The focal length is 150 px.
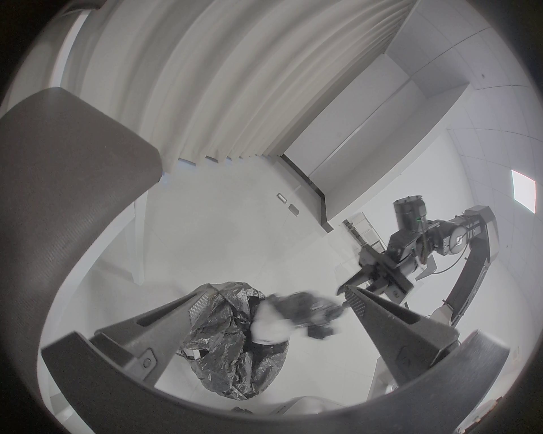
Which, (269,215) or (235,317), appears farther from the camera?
(269,215)

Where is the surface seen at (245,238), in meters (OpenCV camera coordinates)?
(-0.141, 0.112, 0.792)

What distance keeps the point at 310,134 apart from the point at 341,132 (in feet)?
1.811

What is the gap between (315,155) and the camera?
249.3 cm

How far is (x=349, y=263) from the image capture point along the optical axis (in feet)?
5.381

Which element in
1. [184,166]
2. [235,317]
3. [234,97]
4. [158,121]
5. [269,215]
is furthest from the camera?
[269,215]

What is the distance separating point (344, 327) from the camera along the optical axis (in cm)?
81.6

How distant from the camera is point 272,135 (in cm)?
153.1

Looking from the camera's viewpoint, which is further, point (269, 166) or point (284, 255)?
point (269, 166)

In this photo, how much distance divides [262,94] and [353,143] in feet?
7.000

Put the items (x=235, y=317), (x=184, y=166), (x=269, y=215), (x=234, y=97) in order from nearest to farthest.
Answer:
1. (x=235, y=317)
2. (x=234, y=97)
3. (x=184, y=166)
4. (x=269, y=215)

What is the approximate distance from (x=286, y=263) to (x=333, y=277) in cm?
58.7

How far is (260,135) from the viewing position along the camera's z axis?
1.247 metres

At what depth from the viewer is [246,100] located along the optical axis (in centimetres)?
76.2

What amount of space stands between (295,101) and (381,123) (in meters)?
1.917

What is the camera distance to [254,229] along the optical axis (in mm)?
883

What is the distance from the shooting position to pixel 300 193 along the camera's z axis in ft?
6.516

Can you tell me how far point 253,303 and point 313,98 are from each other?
194.9 centimetres

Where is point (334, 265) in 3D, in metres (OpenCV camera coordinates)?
(0.610, 0.462, 1.306)

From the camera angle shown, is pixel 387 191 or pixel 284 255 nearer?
pixel 284 255

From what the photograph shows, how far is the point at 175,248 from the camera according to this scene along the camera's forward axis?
0.499 m

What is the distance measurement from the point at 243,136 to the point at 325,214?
1400mm

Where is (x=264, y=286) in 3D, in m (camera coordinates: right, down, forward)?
(-0.034, 0.332, 0.666)
